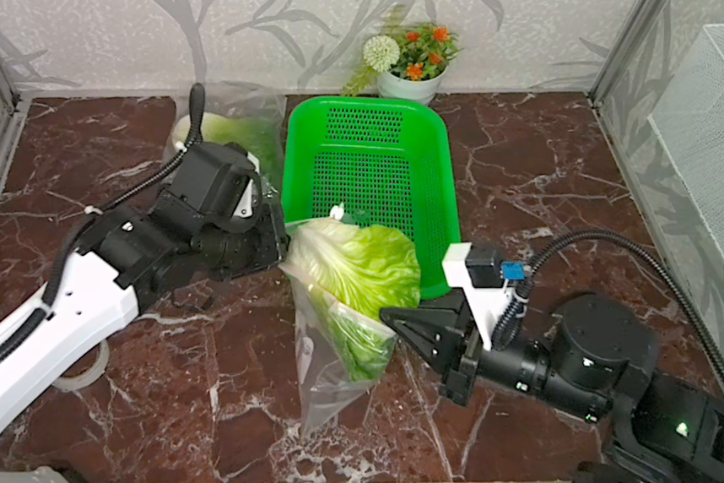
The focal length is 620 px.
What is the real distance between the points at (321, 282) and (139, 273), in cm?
23.1
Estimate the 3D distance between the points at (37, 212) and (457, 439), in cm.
74.5
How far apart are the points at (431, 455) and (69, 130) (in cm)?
82.6
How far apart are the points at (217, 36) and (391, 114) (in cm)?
36.0
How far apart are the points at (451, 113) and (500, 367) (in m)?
0.727
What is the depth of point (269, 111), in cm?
110.9
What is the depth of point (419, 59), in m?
1.093
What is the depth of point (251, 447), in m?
0.824
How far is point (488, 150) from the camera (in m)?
1.150
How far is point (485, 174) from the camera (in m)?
1.113
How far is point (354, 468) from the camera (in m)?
0.803
